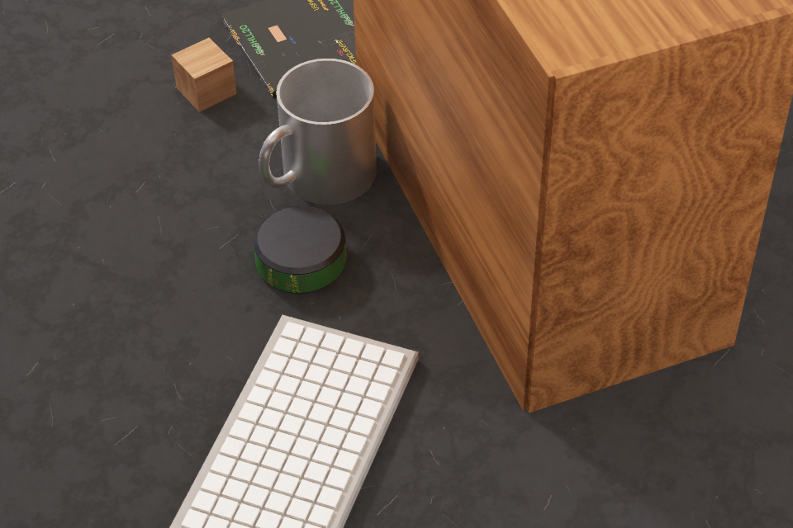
Looking at this photo, what's the depth of the mug at [324, 148]?
It's 1.49 m away.
What distance separates the block at [204, 74] from the can at [300, 249]?
My estimate is 0.25 m.
Give the depth of the block at [204, 74] relative to the camera.
Roughly 1.61 m.
Distance of the can at [300, 249] from the lens?
Around 1.46 m.
Find the real distance, not the image one, between the surface at [184, 365] and the mug at [324, 148].
0.24 m or so.
